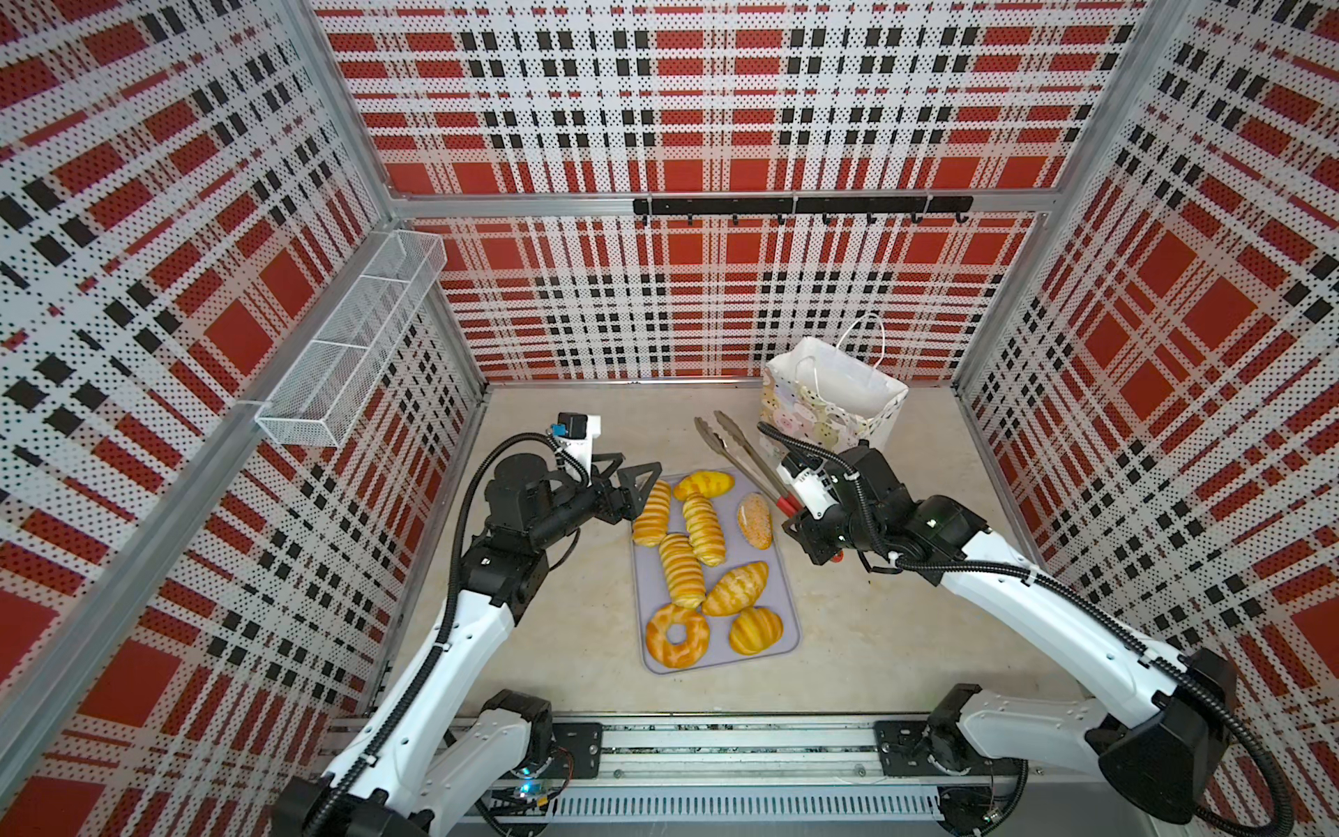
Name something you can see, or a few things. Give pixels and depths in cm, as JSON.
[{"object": "round sugared bun", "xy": [755, 514], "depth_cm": 95.0}, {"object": "yellow mottled bread", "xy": [708, 483], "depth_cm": 101.3}, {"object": "grey lilac tray", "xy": [717, 588], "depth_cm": 87.5}, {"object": "black hook rail", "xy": [781, 207], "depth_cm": 90.0}, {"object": "aluminium base rail", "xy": [591, 775], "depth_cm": 72.6}, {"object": "ring doughnut bread", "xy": [660, 646], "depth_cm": 82.4}]
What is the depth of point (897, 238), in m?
0.992
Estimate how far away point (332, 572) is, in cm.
78.6
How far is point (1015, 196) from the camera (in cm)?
90.4
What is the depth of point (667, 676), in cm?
81.4
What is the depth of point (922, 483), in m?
1.058
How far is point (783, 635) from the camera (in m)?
0.847
